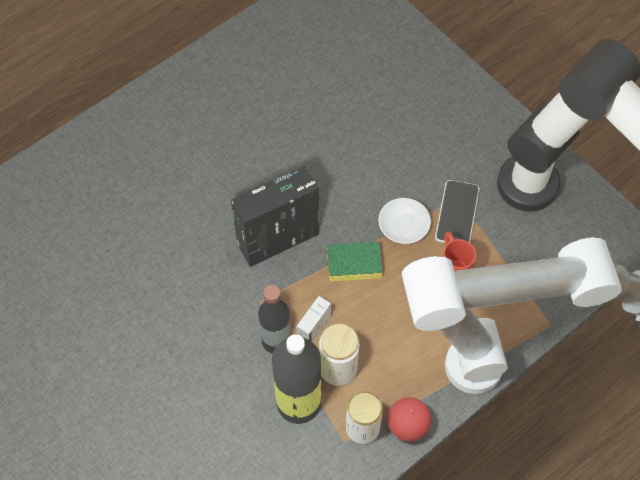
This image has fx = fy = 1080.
From the viewpoint of this photo, the bowl at (x=404, y=220) is 7.6 feet away.
The distance from the camera to the box at (x=314, y=319) is 7.0 feet.
Along the camera's viewing axis, the bottle at (x=297, y=379) is 6.2 feet out.
Measured in 3D, the distance from the bowl at (x=404, y=220) to the jar at (x=339, y=354) is 1.4 feet.
Of the surface at (x=310, y=112) and the jar at (x=339, y=354), the one in front from the camera's view is the jar at (x=339, y=354).
The distance from the camera to the surface at (x=445, y=209) comes out to 7.6 feet.
